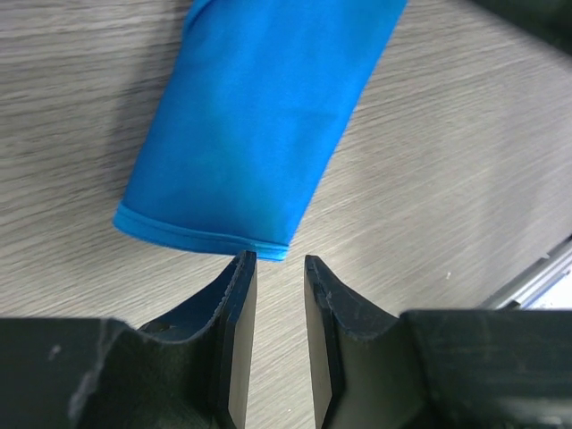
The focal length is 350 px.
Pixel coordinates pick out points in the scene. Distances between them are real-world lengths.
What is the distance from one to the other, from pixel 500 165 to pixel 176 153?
0.959ft

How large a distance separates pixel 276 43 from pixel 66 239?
10.6cm

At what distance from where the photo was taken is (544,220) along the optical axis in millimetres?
436

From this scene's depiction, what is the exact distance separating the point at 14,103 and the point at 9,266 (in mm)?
58

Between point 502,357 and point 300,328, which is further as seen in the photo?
point 300,328

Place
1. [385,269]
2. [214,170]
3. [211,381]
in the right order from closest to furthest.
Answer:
[211,381] < [214,170] < [385,269]

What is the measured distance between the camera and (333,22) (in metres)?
0.14

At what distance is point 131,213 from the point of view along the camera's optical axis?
0.12 m

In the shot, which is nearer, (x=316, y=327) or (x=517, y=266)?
(x=316, y=327)

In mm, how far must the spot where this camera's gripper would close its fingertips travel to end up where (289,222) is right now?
17

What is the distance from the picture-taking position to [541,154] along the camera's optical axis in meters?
0.35

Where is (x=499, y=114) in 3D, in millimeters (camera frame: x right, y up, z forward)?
(164, 79, 269)

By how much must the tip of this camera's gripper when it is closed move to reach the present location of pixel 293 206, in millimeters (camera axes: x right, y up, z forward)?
(6, 22, 4)

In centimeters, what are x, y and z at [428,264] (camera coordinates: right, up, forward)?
(12.4, -4.2, 30.7)

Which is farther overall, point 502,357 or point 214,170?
point 214,170

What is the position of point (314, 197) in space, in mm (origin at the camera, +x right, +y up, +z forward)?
(15, 11, 194)

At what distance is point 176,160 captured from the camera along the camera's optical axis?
0.12 meters

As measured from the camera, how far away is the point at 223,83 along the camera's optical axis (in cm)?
11.8

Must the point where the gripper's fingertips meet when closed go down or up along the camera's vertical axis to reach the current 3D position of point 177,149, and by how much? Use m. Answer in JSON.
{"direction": "up", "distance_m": 0.041}

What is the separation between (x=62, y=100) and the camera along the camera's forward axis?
112 mm

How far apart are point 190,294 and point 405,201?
0.515 feet

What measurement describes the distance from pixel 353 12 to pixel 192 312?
128mm

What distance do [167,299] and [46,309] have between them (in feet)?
0.16

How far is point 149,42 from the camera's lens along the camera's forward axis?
119 millimetres

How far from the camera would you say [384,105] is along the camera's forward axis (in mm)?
195

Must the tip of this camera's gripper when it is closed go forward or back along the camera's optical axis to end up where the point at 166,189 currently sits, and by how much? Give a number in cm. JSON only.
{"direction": "back", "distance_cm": 3.0}

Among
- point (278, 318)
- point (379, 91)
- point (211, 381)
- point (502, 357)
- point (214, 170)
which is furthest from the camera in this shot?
point (278, 318)
